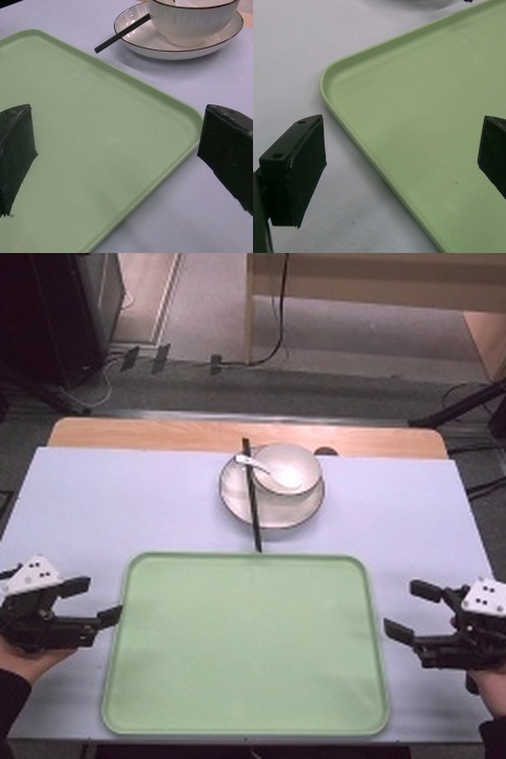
Would you say the point at [50, 161] or the bowl at pixel [190, 21] is farther from the camera?
Answer:
The bowl at pixel [190, 21].
Compared with the point at [191, 230], is the point at [199, 109] farther from the camera? Reply YES or NO.
Answer:
YES.
What's the distance between the bowl at pixel [190, 21] and the point at [136, 229]? Roughly is fine. Write numbers in words.
Answer:
Twenty-four centimetres.
From where the camera stands, is the point at [136, 229] or the point at [211, 12] closer?
Answer:
The point at [136, 229].
How far is the point at [17, 126] from where the picture was taken? Roughly is fine. Write numbers in words.
Answer:
Eight centimetres.
From the camera, how far is the point at [235, 142]? Roughly is fine. Write numbers in words.
Answer:
Nine centimetres.
Estimate the distance that separates the point at [199, 109] and the point at [235, 142]. Roughly is fine. Write numbers in words.
Answer:
Eighteen centimetres.
